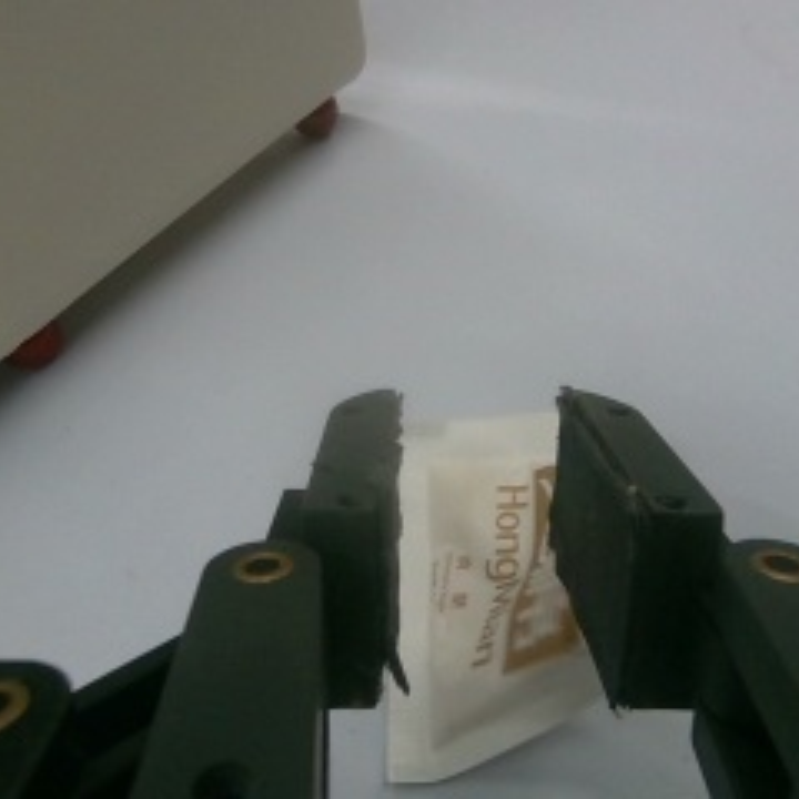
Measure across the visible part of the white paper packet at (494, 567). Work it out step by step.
True size ≈ 6.8 cm
Edge pixels: (494, 421), (494, 754)
Apparent size = 754 - 421 = 333 px
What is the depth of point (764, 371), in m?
0.17
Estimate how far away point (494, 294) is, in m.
0.19
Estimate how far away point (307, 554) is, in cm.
7.3
